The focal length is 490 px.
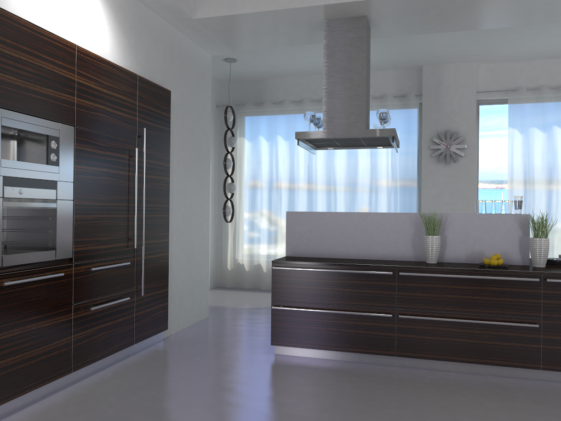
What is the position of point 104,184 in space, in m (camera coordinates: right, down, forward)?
(-1.40, -0.21, 3.89)

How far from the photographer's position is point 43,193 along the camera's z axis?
325cm

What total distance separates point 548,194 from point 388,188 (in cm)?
219

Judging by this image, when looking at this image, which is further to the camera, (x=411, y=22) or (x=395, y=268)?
(x=411, y=22)

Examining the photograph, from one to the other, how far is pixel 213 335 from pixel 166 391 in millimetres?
1569

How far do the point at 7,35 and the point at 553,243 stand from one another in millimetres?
6898

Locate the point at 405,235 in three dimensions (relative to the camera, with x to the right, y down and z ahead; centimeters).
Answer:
(116, 23, 451)

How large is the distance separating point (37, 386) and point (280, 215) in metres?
5.11

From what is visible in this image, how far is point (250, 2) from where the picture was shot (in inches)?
183

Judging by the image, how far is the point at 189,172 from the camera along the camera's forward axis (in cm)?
544

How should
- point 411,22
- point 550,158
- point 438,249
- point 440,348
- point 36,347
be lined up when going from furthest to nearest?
1. point 550,158
2. point 411,22
3. point 438,249
4. point 440,348
5. point 36,347

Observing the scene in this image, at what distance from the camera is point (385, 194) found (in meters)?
7.42

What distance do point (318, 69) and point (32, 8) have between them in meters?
4.89

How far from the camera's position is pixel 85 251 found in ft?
12.1

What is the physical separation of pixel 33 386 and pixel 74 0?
2.75m

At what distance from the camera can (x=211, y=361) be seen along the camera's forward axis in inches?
165

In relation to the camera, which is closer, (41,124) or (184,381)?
(41,124)

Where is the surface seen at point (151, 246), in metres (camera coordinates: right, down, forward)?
(-1.21, 0.34, 4.56)

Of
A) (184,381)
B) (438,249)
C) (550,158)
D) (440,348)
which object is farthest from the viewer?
(550,158)

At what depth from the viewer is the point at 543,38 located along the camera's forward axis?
19.9 feet

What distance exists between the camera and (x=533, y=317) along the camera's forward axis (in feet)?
12.4

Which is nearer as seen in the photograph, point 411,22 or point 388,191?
point 411,22

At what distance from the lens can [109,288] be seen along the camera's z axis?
3961mm
